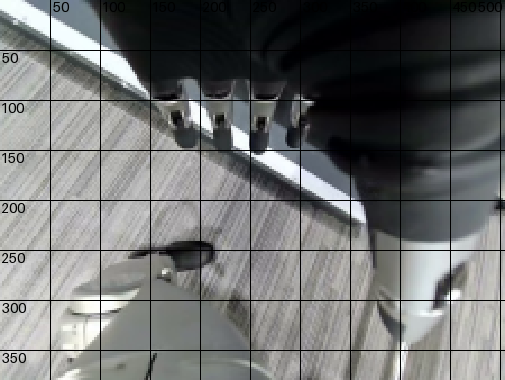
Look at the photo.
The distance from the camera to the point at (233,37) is 0.062 meters.
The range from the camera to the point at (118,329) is 0.186 meters.
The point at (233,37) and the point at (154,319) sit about 0.209 meters from each other.
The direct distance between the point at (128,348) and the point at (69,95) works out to 0.649 meters.
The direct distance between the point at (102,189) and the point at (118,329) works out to 0.465 meters.
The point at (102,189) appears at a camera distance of 0.559 meters.
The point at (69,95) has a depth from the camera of 0.579 meters.
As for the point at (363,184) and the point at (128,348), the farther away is the point at (128,348).
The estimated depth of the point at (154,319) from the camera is 0.201 meters.
